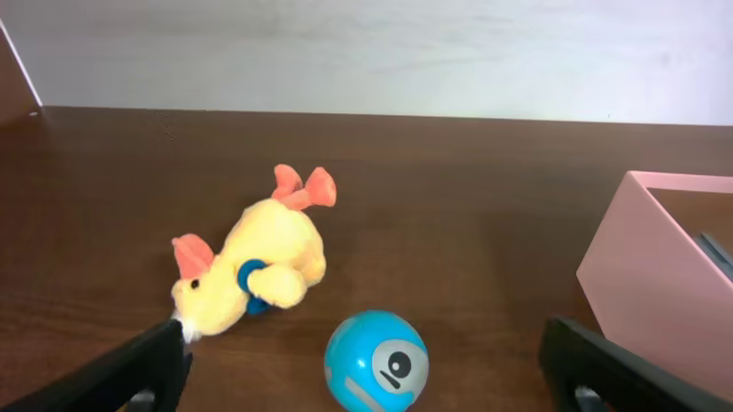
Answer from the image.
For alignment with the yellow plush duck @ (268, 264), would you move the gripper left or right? That's left.
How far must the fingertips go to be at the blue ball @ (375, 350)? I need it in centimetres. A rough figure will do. About 10 centimetres.
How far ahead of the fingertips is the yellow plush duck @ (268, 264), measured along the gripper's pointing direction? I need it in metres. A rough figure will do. Roughly 0.14 metres ahead of the tips.
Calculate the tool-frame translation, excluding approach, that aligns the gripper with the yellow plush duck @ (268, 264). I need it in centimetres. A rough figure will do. It's 7 centimetres to the left and 8 centimetres down.
